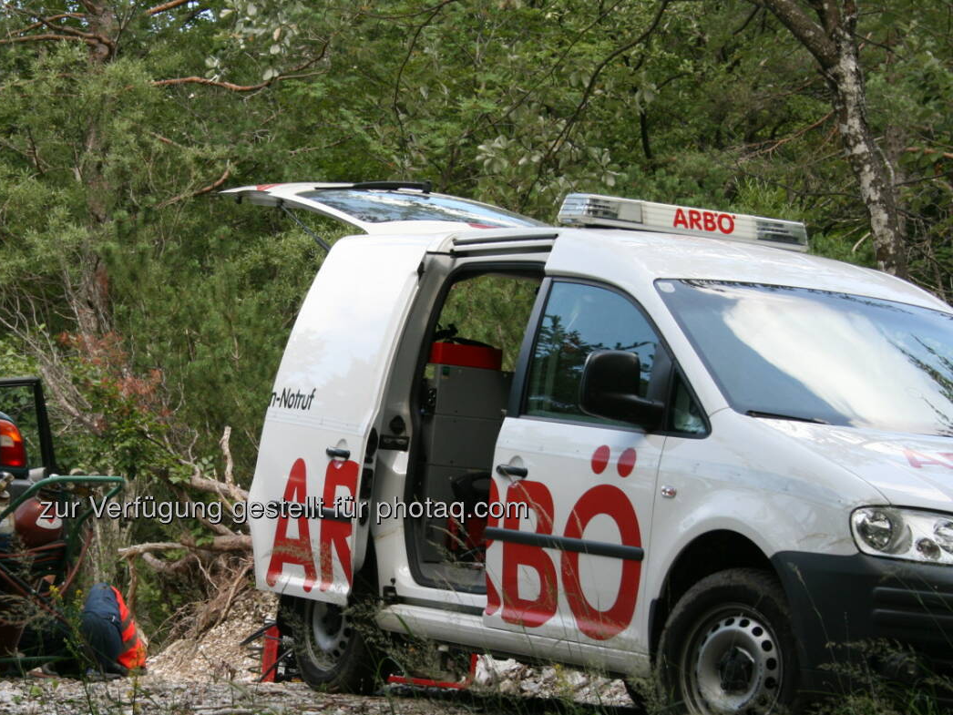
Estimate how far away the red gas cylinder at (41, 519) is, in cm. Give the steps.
Edge pixels: (37, 497), (37, 547)
Actual size ~ 23.4 cm
Size in the image = 547 - 497 = 50 px
Focal length ~ 2880 px
Depth = focal length * actual size / size in the image = 2880 * 23.4 / 50 = 1347.8 cm
